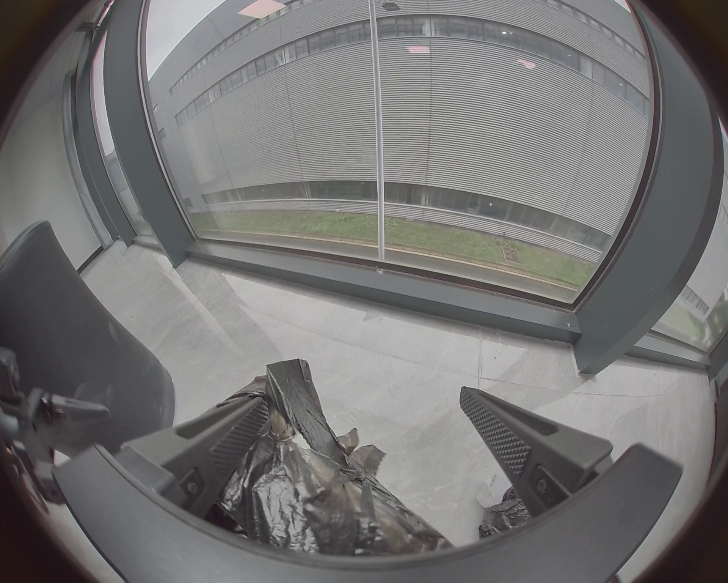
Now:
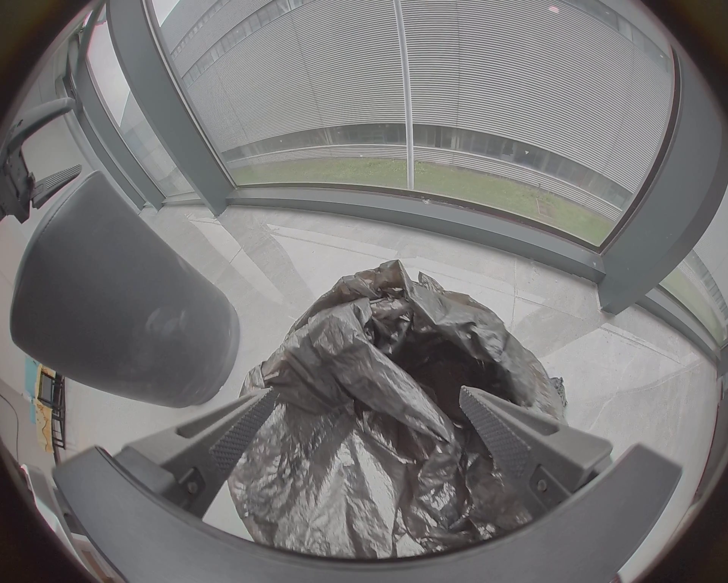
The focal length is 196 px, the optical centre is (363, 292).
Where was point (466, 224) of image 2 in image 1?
[423, 298]
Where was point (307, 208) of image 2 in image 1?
[259, 271]
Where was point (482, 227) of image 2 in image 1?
[440, 300]
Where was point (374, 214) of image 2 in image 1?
[325, 284]
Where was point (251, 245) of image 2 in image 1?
[198, 308]
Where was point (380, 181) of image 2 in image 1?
[333, 248]
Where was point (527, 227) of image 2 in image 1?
[492, 294]
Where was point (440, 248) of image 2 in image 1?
[394, 324]
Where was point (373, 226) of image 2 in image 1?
[324, 298]
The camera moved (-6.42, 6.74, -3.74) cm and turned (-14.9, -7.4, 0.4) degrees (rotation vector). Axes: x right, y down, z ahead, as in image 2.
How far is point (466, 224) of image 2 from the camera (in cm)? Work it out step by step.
Match in image 1: (423, 298)
Lens distortion: too large to triangulate
Depth by eye: about 42.0 cm
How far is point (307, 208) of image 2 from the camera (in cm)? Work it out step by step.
Match in image 1: (259, 271)
Lens distortion: too large to triangulate
Depth by eye: about 60.4 cm
